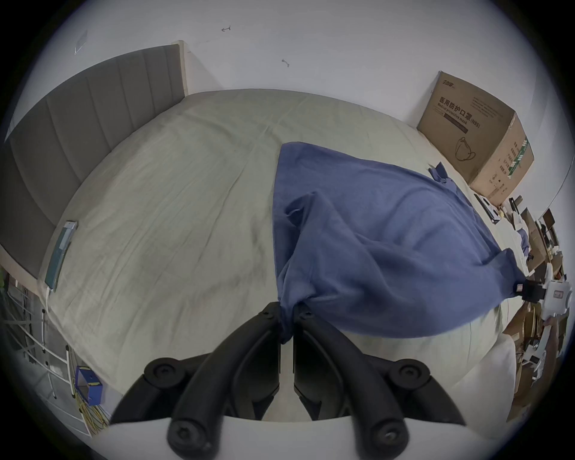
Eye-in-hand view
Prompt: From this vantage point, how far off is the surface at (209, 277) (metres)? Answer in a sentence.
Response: The estimated depth of the surface at (209, 277) from the camera is 0.169 m.

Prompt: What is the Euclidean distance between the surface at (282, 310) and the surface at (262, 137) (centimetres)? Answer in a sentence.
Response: Taking depth into account, the surface at (282, 310) and the surface at (262, 137) are 36.6 cm apart.

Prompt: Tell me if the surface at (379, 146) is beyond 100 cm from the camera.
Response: No

